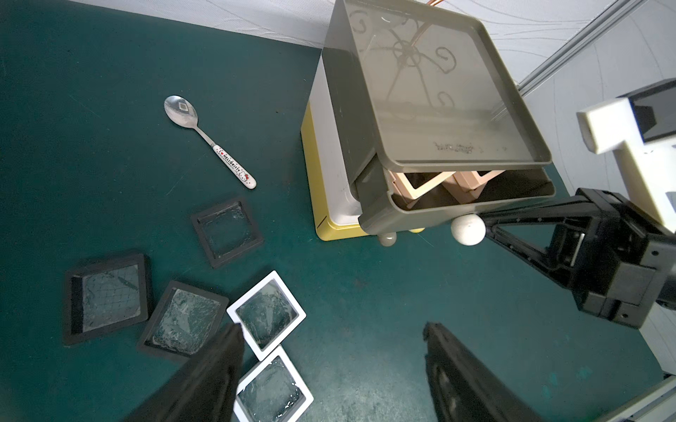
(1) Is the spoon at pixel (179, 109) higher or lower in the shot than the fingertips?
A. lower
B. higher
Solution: B.
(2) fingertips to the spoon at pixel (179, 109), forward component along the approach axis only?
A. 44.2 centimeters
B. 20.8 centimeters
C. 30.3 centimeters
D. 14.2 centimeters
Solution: C.
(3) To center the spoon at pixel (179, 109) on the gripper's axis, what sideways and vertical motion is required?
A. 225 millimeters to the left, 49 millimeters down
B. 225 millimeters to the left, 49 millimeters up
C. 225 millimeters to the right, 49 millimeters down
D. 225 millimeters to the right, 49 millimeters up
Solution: B.
